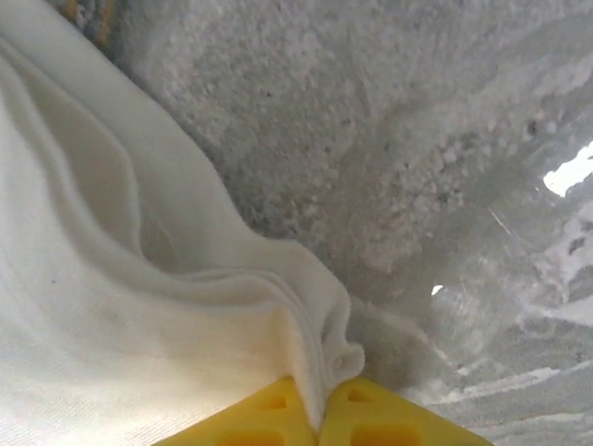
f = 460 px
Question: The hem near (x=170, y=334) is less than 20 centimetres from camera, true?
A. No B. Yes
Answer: B. Yes

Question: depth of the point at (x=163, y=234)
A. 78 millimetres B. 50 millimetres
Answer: A. 78 millimetres

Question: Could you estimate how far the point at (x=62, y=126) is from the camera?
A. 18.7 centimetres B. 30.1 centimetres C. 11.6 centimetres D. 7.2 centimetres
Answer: D. 7.2 centimetres

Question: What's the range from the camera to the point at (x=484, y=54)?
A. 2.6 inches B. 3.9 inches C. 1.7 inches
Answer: A. 2.6 inches

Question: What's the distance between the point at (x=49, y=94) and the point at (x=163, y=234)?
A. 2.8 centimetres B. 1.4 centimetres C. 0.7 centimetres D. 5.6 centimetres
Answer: A. 2.8 centimetres

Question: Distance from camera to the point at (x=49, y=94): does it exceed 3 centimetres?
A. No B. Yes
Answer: B. Yes

